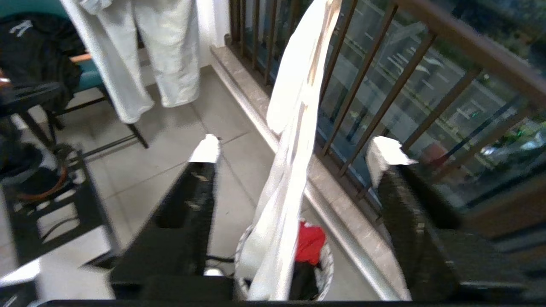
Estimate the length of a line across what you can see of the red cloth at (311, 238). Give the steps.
Actual size ≈ 13.4 cm
Endpoints: (308, 262), (313, 226)
Size in pixels = √((313 − 308)² + (262 − 226)²) = 36 px
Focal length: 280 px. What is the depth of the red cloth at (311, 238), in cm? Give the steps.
Distance = focal length × actual size / size in pixels = 280 × 13.4 / 36 = 104.2 cm
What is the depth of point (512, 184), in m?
0.626
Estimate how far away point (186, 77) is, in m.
1.167
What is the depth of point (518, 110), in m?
0.551
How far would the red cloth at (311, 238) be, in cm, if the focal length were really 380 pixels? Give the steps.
Distance = focal length × actual size / size in pixels = 380 × 13.4 / 36 = 141.4 cm
